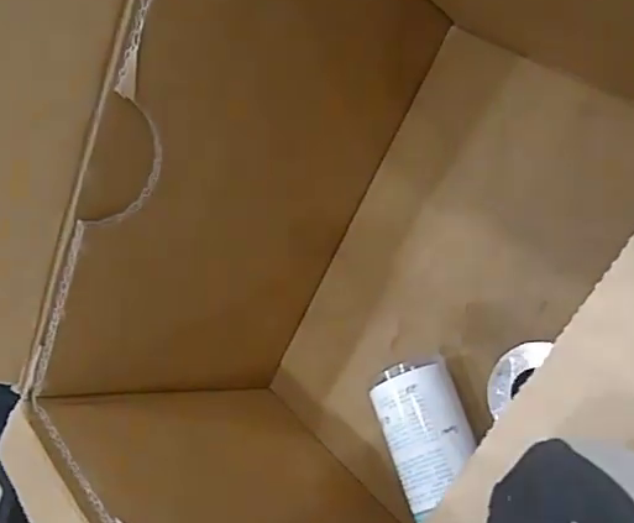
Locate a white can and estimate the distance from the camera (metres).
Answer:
(422, 450), 0.261 metres

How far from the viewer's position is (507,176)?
0.294m

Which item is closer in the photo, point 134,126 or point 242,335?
point 134,126

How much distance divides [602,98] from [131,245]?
211mm

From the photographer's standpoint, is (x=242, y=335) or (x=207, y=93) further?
(x=242, y=335)

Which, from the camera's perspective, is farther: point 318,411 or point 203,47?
point 318,411

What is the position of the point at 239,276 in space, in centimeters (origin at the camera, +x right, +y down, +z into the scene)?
(-4.2, 1.3, 31.5)

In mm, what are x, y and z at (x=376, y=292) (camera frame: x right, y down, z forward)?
(30, 22, 334)

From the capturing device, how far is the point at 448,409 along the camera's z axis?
0.868 feet

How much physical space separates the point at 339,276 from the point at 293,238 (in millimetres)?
42

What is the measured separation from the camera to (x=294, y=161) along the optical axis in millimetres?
303

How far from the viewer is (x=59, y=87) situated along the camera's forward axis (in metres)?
0.231

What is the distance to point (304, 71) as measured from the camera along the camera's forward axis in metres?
0.283

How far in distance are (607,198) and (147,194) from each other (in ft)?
0.635

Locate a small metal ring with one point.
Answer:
[517, 371]

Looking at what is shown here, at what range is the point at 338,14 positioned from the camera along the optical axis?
28.0 centimetres

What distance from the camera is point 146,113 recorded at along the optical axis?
24.6cm

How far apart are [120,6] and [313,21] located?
0.263 feet

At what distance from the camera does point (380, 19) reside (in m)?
0.295
